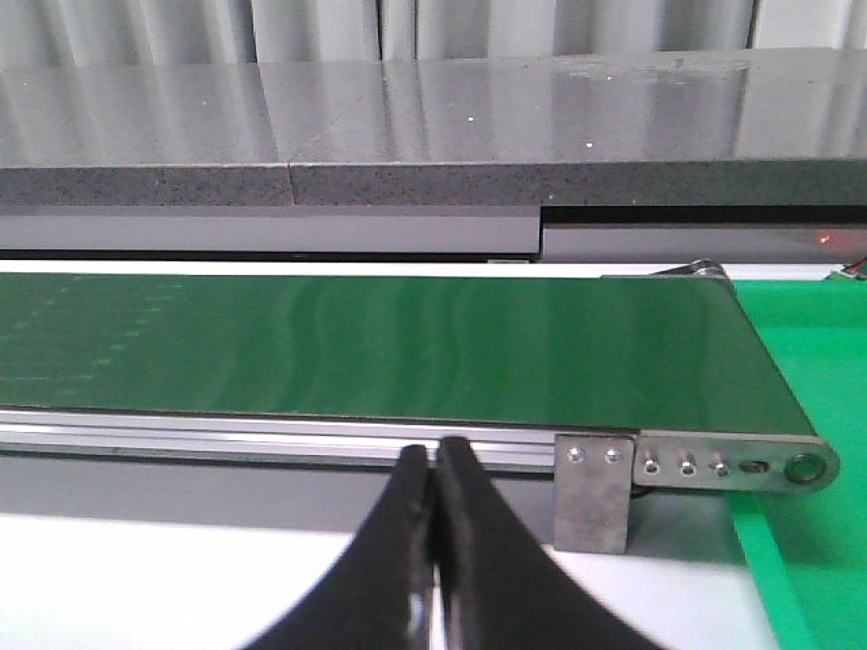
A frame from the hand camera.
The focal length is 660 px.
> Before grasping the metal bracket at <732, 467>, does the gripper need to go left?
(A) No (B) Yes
A
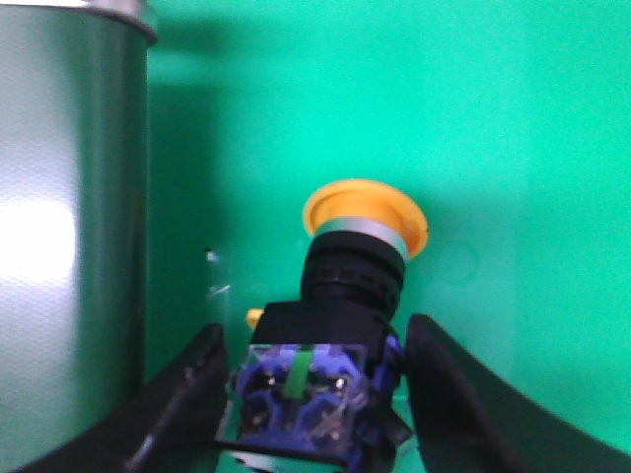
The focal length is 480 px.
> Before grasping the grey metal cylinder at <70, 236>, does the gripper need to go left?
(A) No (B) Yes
B
